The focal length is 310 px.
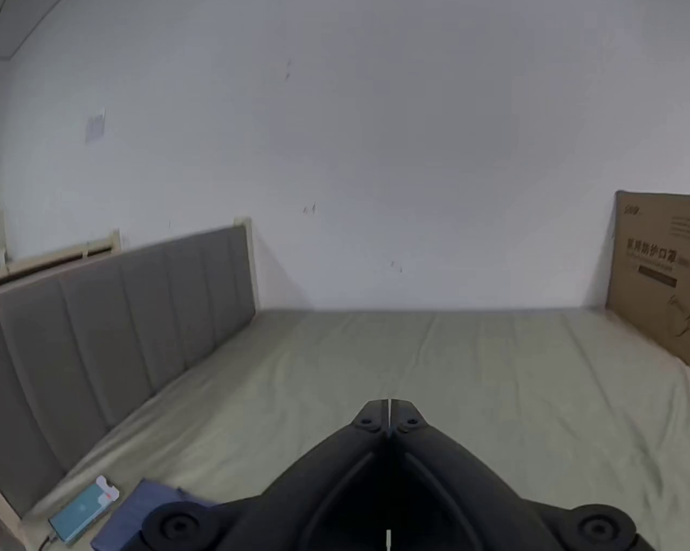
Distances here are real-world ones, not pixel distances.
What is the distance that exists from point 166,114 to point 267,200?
713 mm

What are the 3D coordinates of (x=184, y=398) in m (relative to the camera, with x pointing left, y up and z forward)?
(0.396, -0.293, 0.649)

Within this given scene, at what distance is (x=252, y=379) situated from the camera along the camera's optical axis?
734 millimetres

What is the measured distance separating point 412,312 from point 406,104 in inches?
30.71

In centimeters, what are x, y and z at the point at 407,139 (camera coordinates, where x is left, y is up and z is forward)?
(-21.6, 49.8, 102.6)

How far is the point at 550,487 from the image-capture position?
1.059ft

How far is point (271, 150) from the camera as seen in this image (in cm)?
113.3

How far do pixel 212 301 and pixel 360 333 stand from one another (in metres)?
0.49

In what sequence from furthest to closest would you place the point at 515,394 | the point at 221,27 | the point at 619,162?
1. the point at 221,27
2. the point at 619,162
3. the point at 515,394

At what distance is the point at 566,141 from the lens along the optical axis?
2.909ft

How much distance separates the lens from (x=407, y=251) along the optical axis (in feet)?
3.69

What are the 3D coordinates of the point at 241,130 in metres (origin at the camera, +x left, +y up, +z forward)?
(0.441, 0.588, 1.134)

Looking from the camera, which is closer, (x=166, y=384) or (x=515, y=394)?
(x=515, y=394)

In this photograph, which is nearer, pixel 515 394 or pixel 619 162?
pixel 515 394

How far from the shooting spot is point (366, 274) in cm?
117.8

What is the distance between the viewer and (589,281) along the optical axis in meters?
0.99

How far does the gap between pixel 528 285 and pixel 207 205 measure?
1.37m

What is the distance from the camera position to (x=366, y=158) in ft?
3.52

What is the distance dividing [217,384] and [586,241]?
4.513 feet

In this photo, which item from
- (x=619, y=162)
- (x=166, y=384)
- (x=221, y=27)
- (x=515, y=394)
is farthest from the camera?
(x=221, y=27)

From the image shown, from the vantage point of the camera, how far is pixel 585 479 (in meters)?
0.31

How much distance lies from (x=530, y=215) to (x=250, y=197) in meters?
1.10

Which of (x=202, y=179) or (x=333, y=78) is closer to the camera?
(x=333, y=78)
